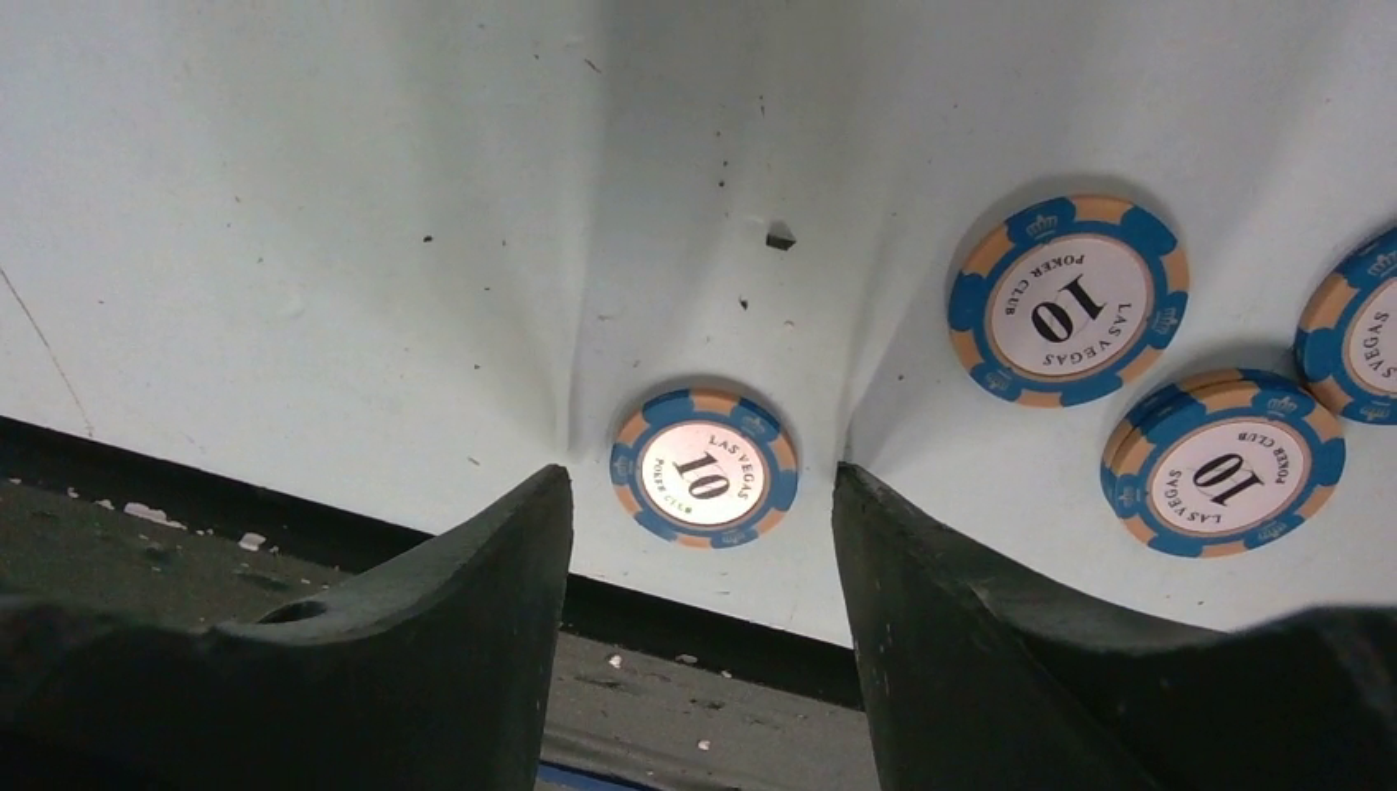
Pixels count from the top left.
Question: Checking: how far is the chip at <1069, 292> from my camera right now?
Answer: roughly 4.9 in

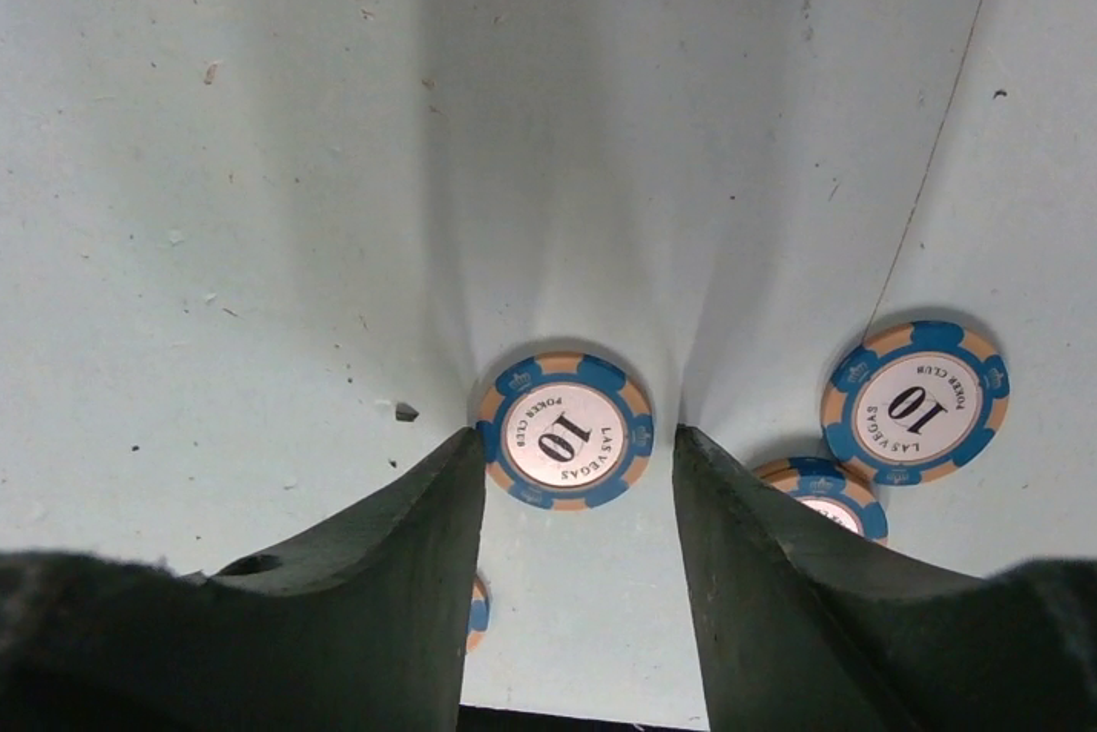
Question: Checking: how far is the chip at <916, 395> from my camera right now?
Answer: roughly 5.6 in

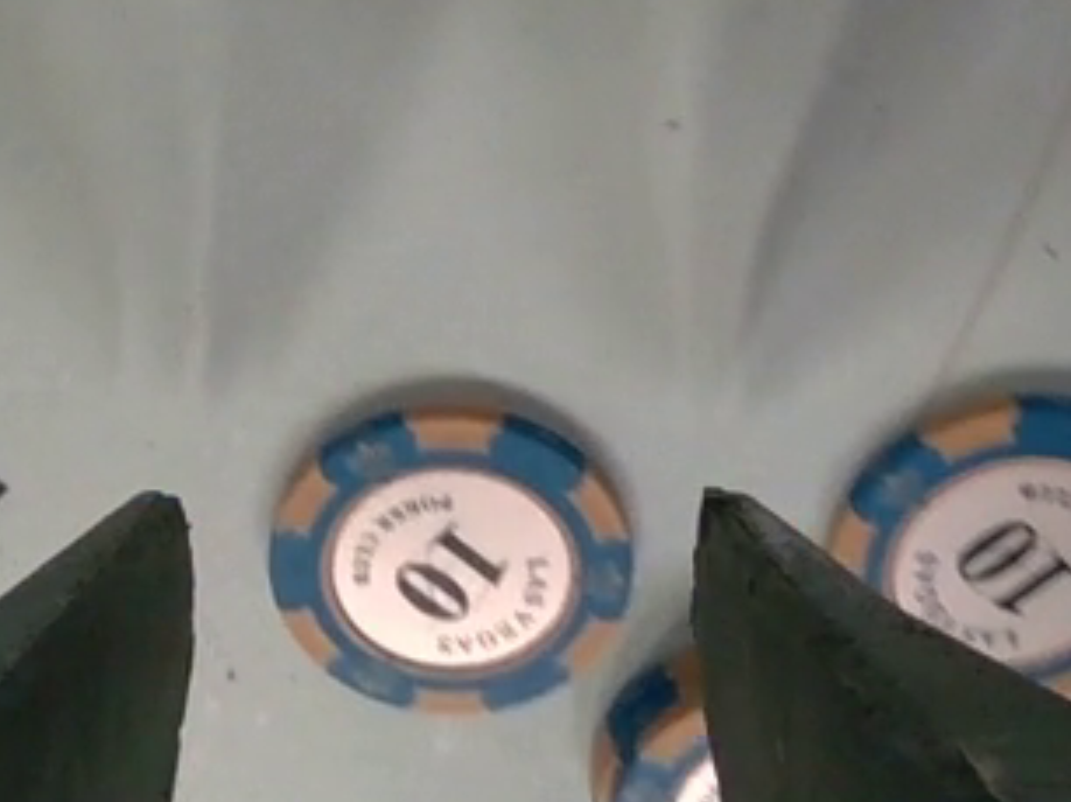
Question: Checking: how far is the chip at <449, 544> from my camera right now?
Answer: roughly 6.5 in

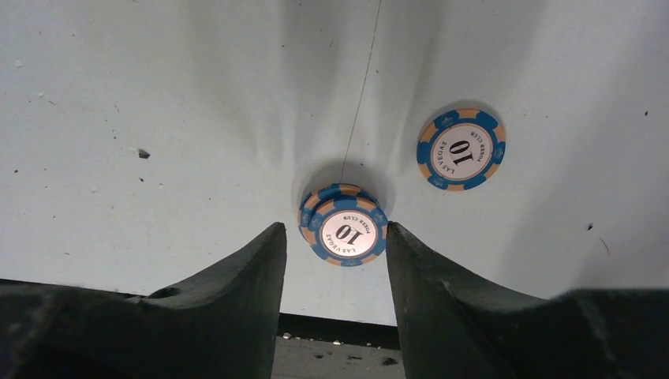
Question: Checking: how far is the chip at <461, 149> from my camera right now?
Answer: roughly 6.1 in

